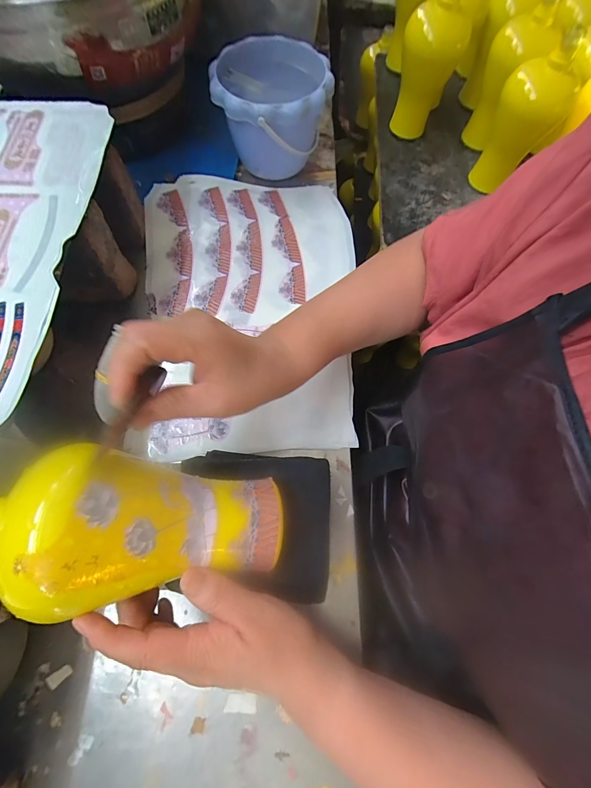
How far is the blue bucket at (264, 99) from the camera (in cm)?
47.9
